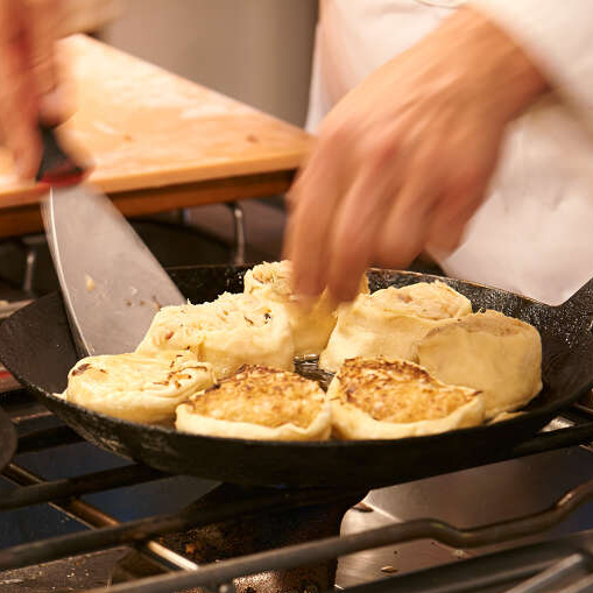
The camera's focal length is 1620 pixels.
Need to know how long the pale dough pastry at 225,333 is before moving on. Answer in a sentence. Measured along its longest side, the pale dough pastry at 225,333 is about 70 mm.
